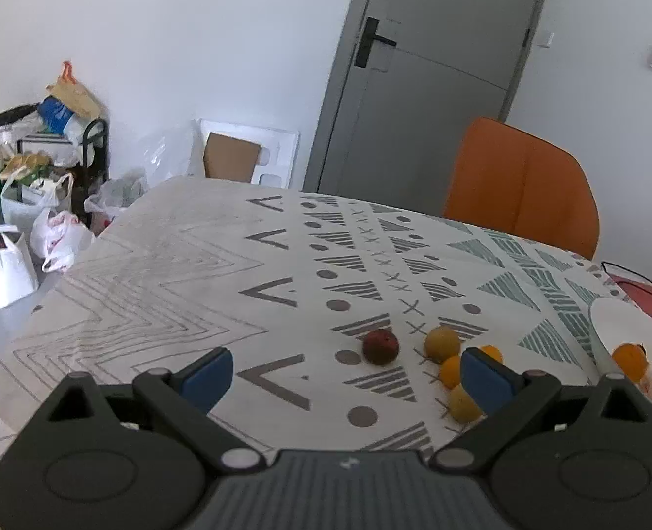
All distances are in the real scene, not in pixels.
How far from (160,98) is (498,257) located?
5.152 ft

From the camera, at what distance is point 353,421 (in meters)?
0.200

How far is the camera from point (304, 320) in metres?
0.262

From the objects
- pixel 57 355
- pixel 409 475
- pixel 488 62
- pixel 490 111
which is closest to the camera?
pixel 409 475

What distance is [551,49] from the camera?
3.955ft

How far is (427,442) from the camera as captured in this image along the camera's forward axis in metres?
0.196

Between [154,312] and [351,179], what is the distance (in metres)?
1.552

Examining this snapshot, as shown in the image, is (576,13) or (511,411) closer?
(511,411)

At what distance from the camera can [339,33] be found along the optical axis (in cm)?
134.1

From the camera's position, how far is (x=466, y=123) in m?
1.589

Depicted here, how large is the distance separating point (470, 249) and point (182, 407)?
0.417m

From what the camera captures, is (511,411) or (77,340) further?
(77,340)

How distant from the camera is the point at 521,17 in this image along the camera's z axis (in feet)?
4.223

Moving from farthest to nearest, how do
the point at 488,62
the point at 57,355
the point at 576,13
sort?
1. the point at 488,62
2. the point at 576,13
3. the point at 57,355

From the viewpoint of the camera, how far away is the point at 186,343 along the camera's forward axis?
0.715 feet

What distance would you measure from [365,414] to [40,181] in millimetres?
1582

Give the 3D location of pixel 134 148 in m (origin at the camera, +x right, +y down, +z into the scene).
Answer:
(-0.866, -0.516, 1.423)

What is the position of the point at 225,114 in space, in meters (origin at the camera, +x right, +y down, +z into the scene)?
(-0.454, -0.669, 1.496)

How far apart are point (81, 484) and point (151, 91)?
174.3 cm

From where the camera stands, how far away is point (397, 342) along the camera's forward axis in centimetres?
24.5

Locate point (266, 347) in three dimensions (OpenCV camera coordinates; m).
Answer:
(-0.039, 0.053, 0.233)

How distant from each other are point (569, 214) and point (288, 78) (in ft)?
4.032

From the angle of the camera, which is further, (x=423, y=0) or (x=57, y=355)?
(x=423, y=0)
